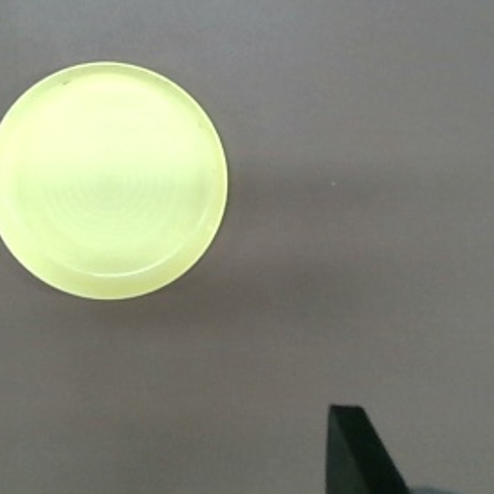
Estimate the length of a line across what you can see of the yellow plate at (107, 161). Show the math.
Actual size ≈ 18.5 cm
Edges: (106, 64), (106, 298)
Size in pixels = 298 − 64 = 234 px
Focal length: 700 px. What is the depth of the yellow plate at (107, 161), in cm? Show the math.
Depth = focal length × actual size / size in pixels = 700 × 18.5 / 234 = 55.3 cm
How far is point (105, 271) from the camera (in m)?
0.560
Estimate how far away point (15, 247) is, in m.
0.547
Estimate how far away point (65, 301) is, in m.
0.568
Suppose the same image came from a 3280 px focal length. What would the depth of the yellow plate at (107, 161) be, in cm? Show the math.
Depth = focal length × actual size / size in pixels = 3280 × 18.5 / 234 = 259.3 cm
